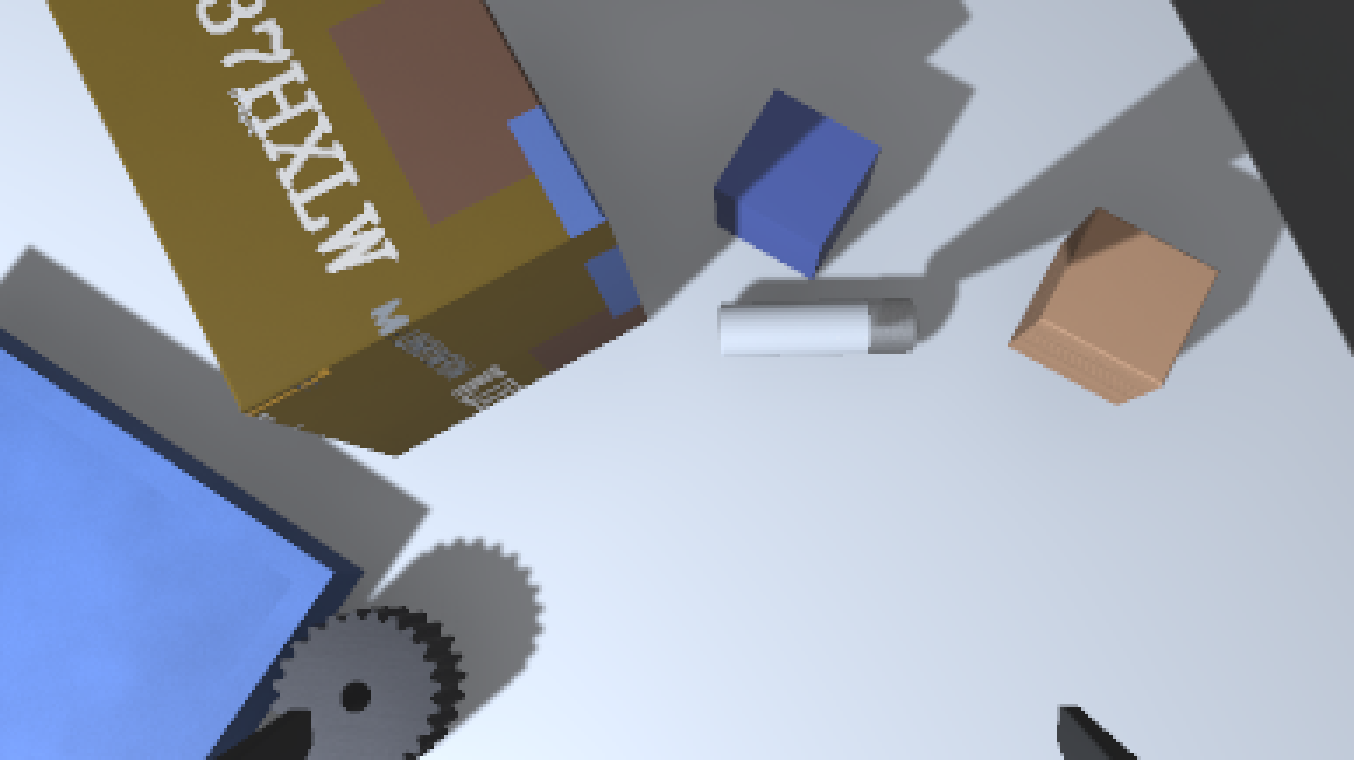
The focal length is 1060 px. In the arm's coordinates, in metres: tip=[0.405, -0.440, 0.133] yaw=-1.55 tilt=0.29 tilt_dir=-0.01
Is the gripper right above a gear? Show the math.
Gear: at (397, 691)
Going straight down, the gripper lands at: (709, 655)
Error right in the image ≈ -0.070 m
Error up in the image ≈ -0.006 m
Image right, in the arm's axes = (cos(yaw), sin(yaw)) = (cos(-1.55), sin(-1.55)) = (0.021, -1.000)
Image up, in the arm's axes = (-sin(yaw), cos(yaw)) = (1.000, 0.021)
Move = error right × image right + error up × image up = -0.070 × (0.021, -1.000) + (-0.006) × (1.000, 0.021) = (-0.007, 0.070) m
New position = tip + move = (0.405, -0.440) + (-0.007, 0.070) = (0.398, -0.370) m
Length of the move = √((-0.007)² + 0.070²) = 0.070 m
Lined up (within 0.02 m)? 0.070 ≥ 0.02, so no
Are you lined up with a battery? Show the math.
Battery: at (816, 327)
Going straight down, the gripper lands at: (709, 655)
Error right in the image ≈ 0.028 m
Error up in the image ≈ 0.081 m
Image right, in the arm's axes = (cos(yaw), sin(yaw)) = (cos(-1.55), sin(-1.55)) = (0.021, -1.000)
Image up, in the arm's axes = (-sin(yaw), cos(yaw)) = (1.000, 0.021)
Move = error right × image right + error up × image up = 0.028 × (0.021, -1.000) + 0.081 × (1.000, 0.021) = (0.082, -0.026) m
New position = tip + move = (0.405, -0.440) + (0.082, -0.026) = (0.487, -0.466) m
Length of the move = √(0.082² + (-0.026)²) = 0.086 m
Lined up (within 0.02 m)? 0.086 ≥ 0.02, so no
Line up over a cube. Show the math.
Cube: at (795, 183)
Going straight down, the gripper lands at: (709, 655)
Error right in the image ≈ 0.022 m
Error up in the image ≈ 0.114 m
Image right, in the arm's axes = (cos(yaw), sin(yaw)) = (cos(-1.55), sin(-1.55)) = (0.021, -1.000)
Image up, in the arm's axes = (-sin(yaw), cos(yaw)) = (1.000, 0.021)
Move = error right × image right + error up × image up = 0.022 × (0.021, -1.000) + 0.114 × (1.000, 0.021) = (0.114, -0.020) m
New position = tip + move = (0.405, -0.440) + (0.114, -0.020) = (0.519, -0.460) m
Length of the move = √(0.114² + (-0.020)²) = 0.116 m
Lined up before the move (within 0.02 m)? 0.116 ≥ 0.02, so no
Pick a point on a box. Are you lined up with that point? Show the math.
Box: at (348, 159)
Going straight down, the gripper lands at: (709, 655)
Error right in the image ≈ -0.065 m
Error up in the image ≈ 0.097 m
Image right, in the arm's axes = (cos(yaw), sin(yaw)) = (cos(-1.55), sin(-1.55)) = (0.021, -1.000)
Image up, in the arm's axes = (-sin(yaw), cos(yaw)) = (1.000, 0.021)
Move = error right × image right + error up × image up = -0.065 × (0.021, -1.000) + 0.097 × (1.000, 0.021) = (0.096, 0.067) m
New position = tip + move = (0.405, -0.440) + (0.096, 0.067) = (0.501, -0.373) m
Length of the move = √(0.096² + 0.067²) = 0.117 m
Lined up (within 0.02 m)? 0.117 ≥ 0.02, so no
